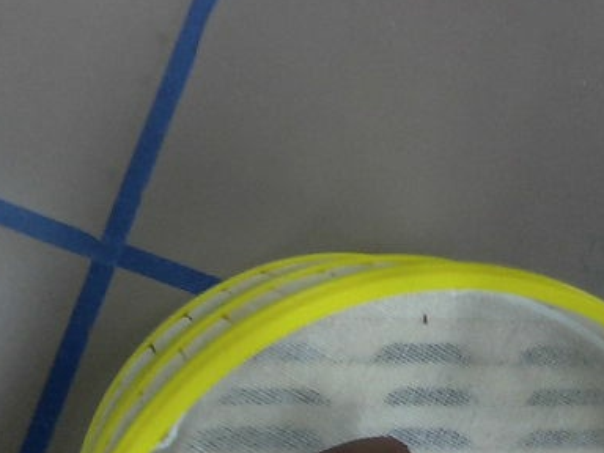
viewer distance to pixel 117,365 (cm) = 30
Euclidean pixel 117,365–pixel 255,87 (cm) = 13
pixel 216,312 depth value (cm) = 24
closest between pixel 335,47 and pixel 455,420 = pixel 455,420
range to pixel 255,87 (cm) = 32
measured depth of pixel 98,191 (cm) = 30
